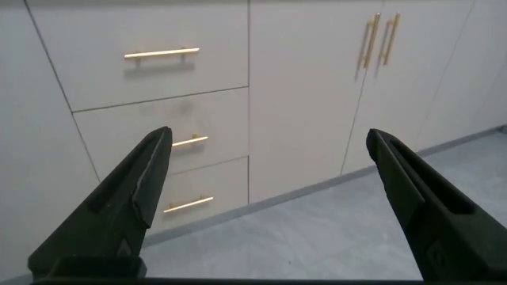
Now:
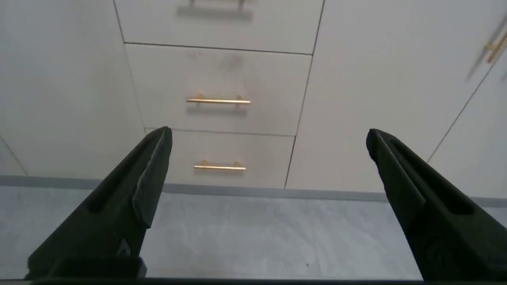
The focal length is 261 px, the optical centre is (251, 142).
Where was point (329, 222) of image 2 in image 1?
[293, 220]
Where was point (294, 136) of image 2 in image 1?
[247, 156]
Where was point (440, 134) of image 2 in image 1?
[349, 123]
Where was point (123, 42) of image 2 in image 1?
[71, 112]
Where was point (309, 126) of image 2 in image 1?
[256, 144]
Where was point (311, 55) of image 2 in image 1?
[247, 86]
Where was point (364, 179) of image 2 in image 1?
[307, 175]
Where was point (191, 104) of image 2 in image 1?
hidden
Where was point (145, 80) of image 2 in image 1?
[99, 143]
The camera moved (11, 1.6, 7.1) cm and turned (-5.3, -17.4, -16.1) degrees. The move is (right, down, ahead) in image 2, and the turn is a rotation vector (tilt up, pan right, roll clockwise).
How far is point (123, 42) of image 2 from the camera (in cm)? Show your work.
In image 1: (71, 112)
Lens distortion: small
With the camera's turn undone = (71, 112) rotated by (5.3, 17.4, 16.1) degrees = (183, 60)
Parallax in x = 183 - 123 = 60 px
Pixels from centre = 183 - 251 = -68 px
Depth = (focal length * move right - pixels from centre * move ahead) / parallax = (261 * 11 - (-68) * 7.1) / 60 = (2871 - (-482.8)) / 60 = 3353.8 / 60 = 55.9 cm
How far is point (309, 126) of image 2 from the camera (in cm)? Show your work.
In image 1: (256, 144)
Lens distortion: small
With the camera's turn undone = (256, 144) rotated by (5.3, 17.4, 16.1) degrees = (340, 132)
Parallax in x = 340 - 309 = 31 px
Pixels from centre = 340 - 251 = 89 px
Depth = (focal length * move right - pixels from centre * move ahead) / parallax = (261 * 11 - 89 * 7.1) / 31 = (2871 - 631.9) / 31 = 2239.1 / 31 = 72.2 cm
